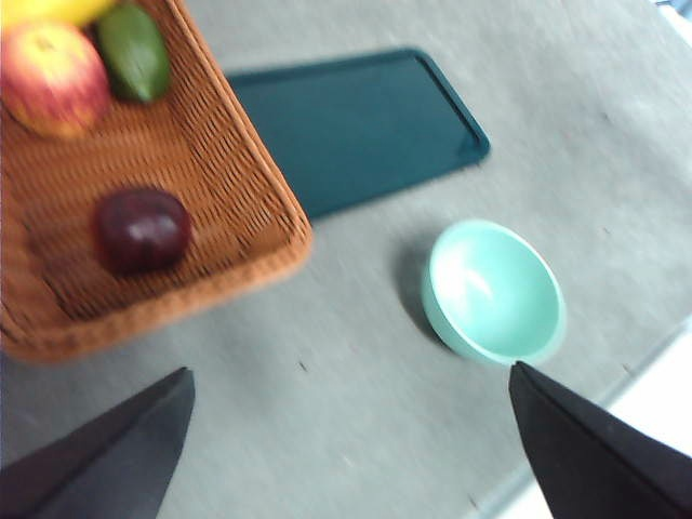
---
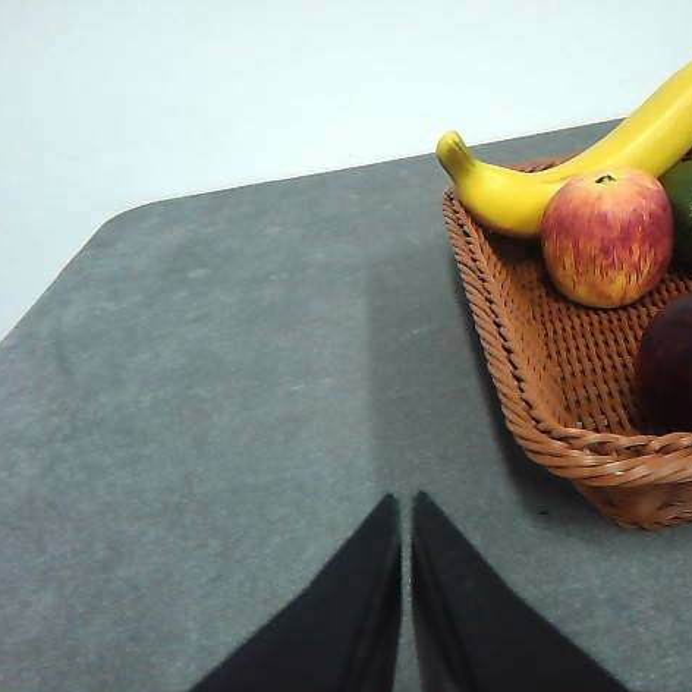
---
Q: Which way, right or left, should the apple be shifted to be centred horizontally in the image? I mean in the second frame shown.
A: left
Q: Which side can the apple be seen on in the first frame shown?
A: left
